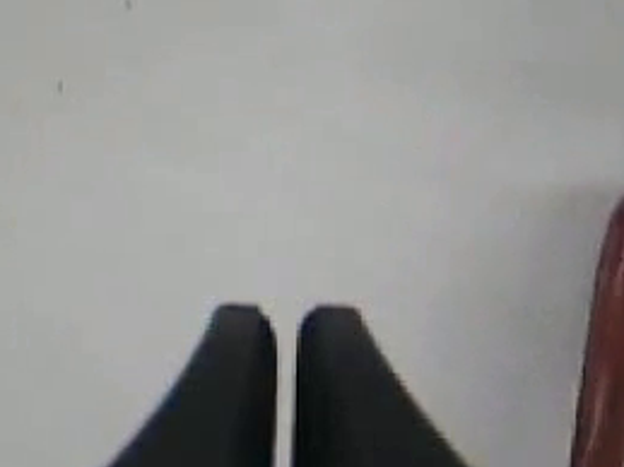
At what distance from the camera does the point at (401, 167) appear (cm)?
~27.6 cm
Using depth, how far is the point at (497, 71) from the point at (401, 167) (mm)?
~31 mm
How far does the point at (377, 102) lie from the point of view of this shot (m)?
~0.276 m
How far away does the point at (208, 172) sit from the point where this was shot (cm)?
~28.7 cm
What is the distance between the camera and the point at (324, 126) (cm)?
~27.9 cm
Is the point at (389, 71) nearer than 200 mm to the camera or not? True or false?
false
